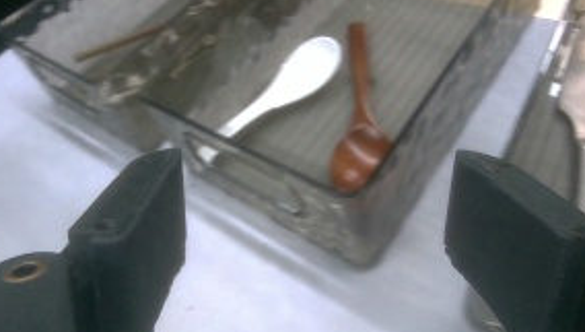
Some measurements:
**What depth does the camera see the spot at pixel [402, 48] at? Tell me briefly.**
Depth: 34.5 cm.

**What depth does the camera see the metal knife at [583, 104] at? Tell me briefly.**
Depth: 28.0 cm.

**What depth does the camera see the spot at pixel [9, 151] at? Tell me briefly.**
Depth: 37.2 cm.

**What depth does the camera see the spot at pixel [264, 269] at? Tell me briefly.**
Depth: 26.0 cm.

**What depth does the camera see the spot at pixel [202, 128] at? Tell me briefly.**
Depth: 22.9 cm.

